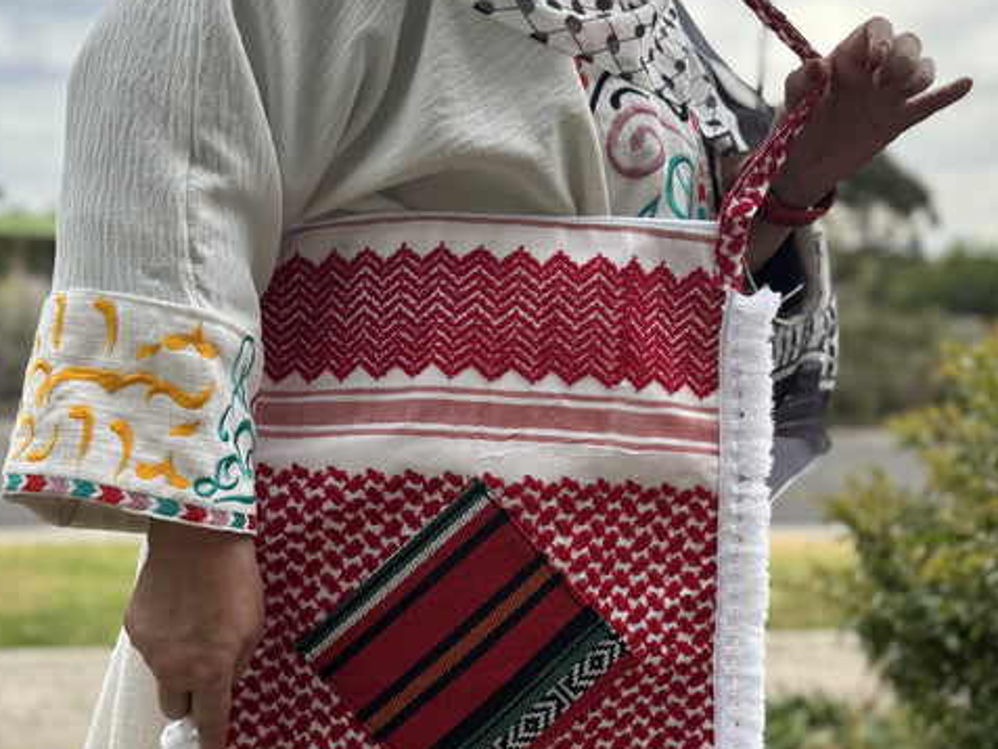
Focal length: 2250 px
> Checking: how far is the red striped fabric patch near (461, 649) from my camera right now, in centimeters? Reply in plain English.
Looking through the camera, the red striped fabric patch near (461, 649) is about 156 cm away.
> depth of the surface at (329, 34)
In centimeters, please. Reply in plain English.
Relative to the camera, the surface at (329, 34) sits at a depth of 153 cm.
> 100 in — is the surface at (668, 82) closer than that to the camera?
Yep
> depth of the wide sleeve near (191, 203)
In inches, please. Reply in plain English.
Looking through the camera, the wide sleeve near (191, 203) is about 58 in away.
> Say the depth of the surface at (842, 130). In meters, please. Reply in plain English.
The surface at (842, 130) sits 1.67 m from the camera.
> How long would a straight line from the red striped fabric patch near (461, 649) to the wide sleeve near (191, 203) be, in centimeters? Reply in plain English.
The segment joining the red striped fabric patch near (461, 649) and the wide sleeve near (191, 203) has a length of 35 cm.
